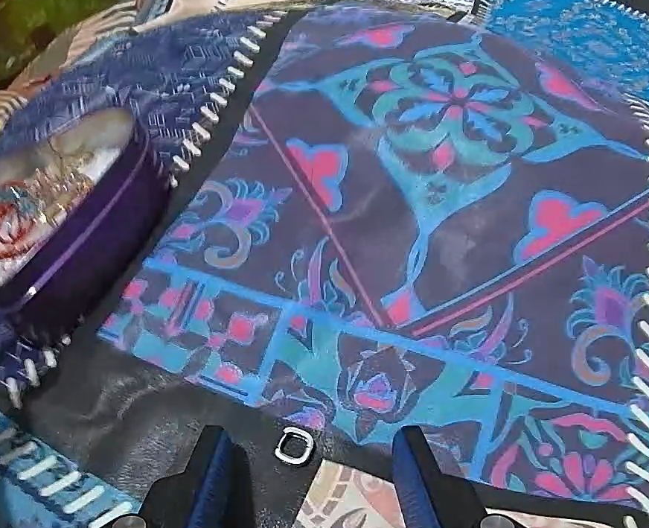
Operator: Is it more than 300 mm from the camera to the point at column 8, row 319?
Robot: No.
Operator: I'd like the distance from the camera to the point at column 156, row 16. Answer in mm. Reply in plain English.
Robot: Relative to the camera, the point at column 156, row 16 sits at a depth of 449 mm.
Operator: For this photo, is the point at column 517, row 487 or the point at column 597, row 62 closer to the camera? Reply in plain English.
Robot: Of the point at column 517, row 487 and the point at column 597, row 62, the one in front from the camera's view is the point at column 517, row 487.
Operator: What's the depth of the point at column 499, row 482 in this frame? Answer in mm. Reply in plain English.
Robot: Looking through the camera, the point at column 499, row 482 is about 109 mm away.
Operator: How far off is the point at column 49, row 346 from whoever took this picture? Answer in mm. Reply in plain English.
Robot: The camera is separated from the point at column 49, row 346 by 144 mm.
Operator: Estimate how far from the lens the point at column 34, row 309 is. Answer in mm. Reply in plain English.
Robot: The point at column 34, row 309 lies at roughly 133 mm from the camera.
